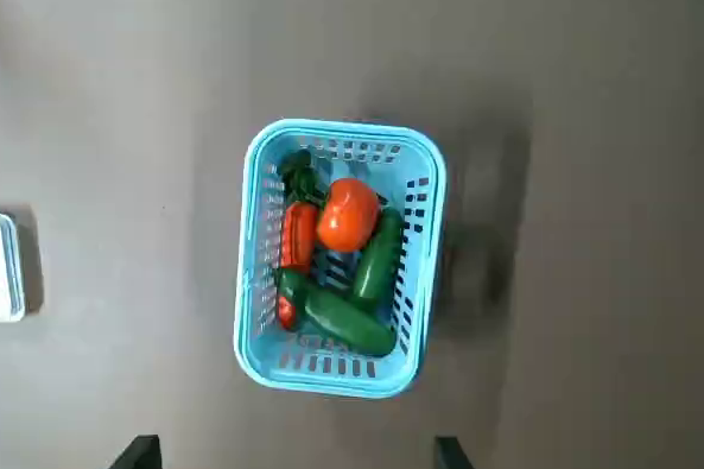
Quick check: fingertips to the orange-red tomato at (349, 217), along the approach axis, how far?

38.5 cm

Work out how far the gripper fingertips are from the green vegetable at (375, 272).

42.5 cm

Please state the horizontal and vertical adjustment that aligns the gripper's axis with the orange-red tomato at (349, 217).

right 3.5 cm and up 8.2 cm

